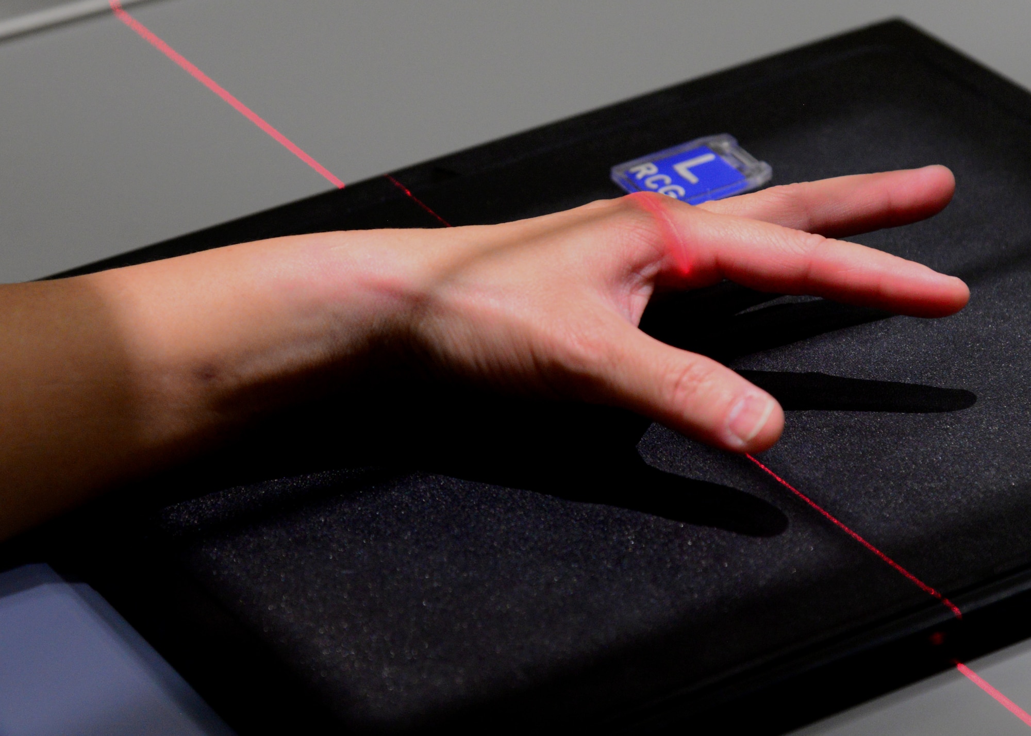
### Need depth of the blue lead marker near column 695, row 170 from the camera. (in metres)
0.548 m.

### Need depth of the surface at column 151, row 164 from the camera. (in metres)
0.619 m.

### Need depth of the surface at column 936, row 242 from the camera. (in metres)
0.517 m.

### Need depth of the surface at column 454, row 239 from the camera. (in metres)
0.469 m.

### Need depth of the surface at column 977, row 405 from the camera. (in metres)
0.460 m.

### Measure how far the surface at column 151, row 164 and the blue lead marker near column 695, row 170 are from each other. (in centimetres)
19.9 cm.

